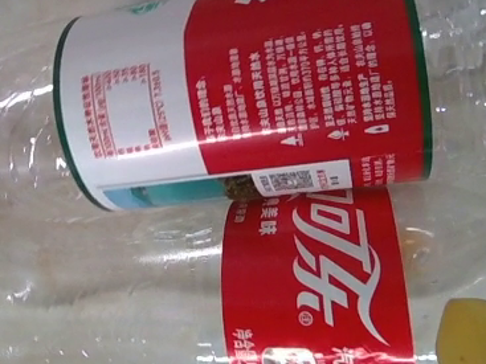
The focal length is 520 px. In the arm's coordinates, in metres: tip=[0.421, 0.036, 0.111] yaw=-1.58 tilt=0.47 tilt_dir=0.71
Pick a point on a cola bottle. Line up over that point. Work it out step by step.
Cola bottle: at (313, 309)
Going straight down, the gripper lands at: (240, 241)
Gap right in the image ≈ 0.020 m
Gap up in the image ≈ -0.013 m
Image right, in the arm's axes = (cos(yaw), sin(yaw)) = (cos(-1.58), sin(-1.58)) = (-0.009, -1.000)
Image up, in the arm's axes = (-sin(yaw), cos(yaw)) = (1.000, -0.009)
Move = gap right × image right + gap up × image up = 0.020 × (-0.009, -1.000) + (-0.013) × (1.000, -0.009) = (-0.013, -0.020) m
Target = tip + move = (0.421, 0.036) + (-0.013, -0.020) = (0.408, 0.016) m
Distance to move = √((-0.013)² + (-0.020)²) = 0.024 m
Lined up before the move (within 0.02 m)? 0.024 ≥ 0.02, so no
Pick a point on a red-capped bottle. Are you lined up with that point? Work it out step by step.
Red-capped bottle: at (248, 90)
Going straight down, the gripper lands at: (240, 241)
Gap right in the image ≈ 0.005 m
Gap up in the image ≈ 0.041 m
Image right, in the arm's axes = (cos(yaw), sin(yaw)) = (cos(-1.58), sin(-1.58)) = (-0.009, -1.000)
Image up, in the arm's axes = (-sin(yaw), cos(yaw)) = (1.000, -0.009)
Move = gap right × image right + gap up × image up = 0.005 × (-0.009, -1.000) + 0.041 × (1.000, -0.009) = (0.041, -0.005) m
Target = tip + move = (0.421, 0.036) + (0.041, -0.005) = (0.462, 0.031) m
Distance to move = √(0.041² + (-0.005)²) = 0.041 m
Lined up (within 0.02 m)? 0.041 ≥ 0.02, so no
